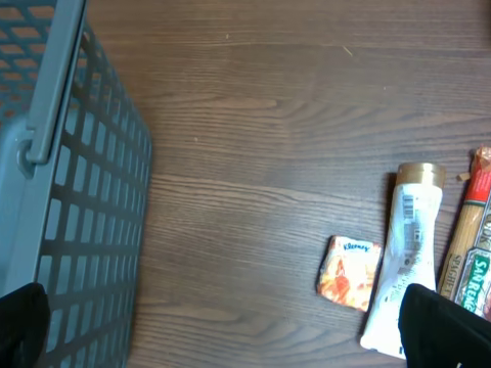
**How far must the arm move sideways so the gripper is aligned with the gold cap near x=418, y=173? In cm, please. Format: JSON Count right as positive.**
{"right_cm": 21.9}

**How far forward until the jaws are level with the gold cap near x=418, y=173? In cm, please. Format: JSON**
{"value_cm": 26.1}

